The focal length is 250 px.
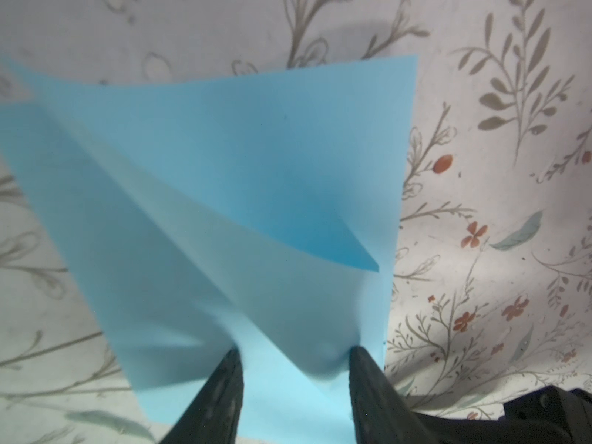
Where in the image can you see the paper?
(233, 173)

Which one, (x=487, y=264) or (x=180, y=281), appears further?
(x=487, y=264)

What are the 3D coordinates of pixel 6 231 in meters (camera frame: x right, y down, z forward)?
(-0.070, 0.002, 0.061)

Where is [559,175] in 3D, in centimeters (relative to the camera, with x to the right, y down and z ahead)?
(11.2, -1.8, 10.4)

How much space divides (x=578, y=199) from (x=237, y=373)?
164mm

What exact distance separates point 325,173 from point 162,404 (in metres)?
0.10

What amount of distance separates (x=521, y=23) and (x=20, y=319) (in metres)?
0.17

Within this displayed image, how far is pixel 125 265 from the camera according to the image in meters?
0.07

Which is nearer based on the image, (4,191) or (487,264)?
(4,191)

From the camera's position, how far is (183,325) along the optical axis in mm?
83

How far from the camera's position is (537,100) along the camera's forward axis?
0.282ft

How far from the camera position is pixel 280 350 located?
0.318ft

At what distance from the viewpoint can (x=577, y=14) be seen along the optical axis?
0.253ft

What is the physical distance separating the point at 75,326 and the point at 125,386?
0.03 meters

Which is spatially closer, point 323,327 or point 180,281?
point 180,281

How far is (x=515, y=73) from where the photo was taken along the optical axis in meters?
0.08

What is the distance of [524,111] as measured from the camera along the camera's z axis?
0.284 ft

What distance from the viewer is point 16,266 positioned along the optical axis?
64mm
